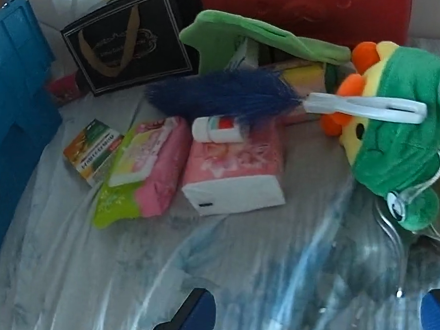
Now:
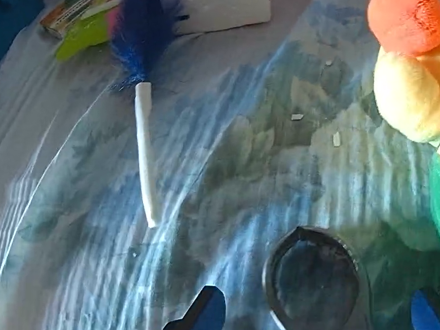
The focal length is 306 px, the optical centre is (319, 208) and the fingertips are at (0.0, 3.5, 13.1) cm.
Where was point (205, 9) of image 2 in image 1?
[226, 199]
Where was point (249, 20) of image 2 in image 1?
[266, 204]
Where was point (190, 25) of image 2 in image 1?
[215, 210]
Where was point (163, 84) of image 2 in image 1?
[204, 274]
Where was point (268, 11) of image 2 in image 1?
[281, 197]
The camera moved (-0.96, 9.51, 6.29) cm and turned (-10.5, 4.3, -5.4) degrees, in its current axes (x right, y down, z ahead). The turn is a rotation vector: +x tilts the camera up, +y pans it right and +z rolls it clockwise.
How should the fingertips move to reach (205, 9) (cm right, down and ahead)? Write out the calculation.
Match in image 1: (226, 199)
Lens distortion: too large to triangulate
Estimated depth ~ 19.8 cm
Right of the camera ~ -9.2 cm
Down from the camera ~ -16.2 cm
From the fingertips = (right, down, depth) - fingertips = (-9.2, -16.2, 19.8) - (0.0, 3.5, 13.1) = (-9.2, -19.7, 6.7) cm
Between the fingers? no
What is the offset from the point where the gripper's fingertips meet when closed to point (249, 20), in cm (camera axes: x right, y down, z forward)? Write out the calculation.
Match in image 1: (266, 204)
Lens distortion: too large to triangulate
Estimated depth ~ 21.5 cm
Right of the camera ~ -5.8 cm
Down from the camera ~ -15.7 cm
From the fingertips = (right, down, depth) - fingertips = (-5.8, -15.7, 21.5) - (0.0, 3.5, 13.1) = (-5.8, -19.2, 8.4) cm
Between the fingers? no
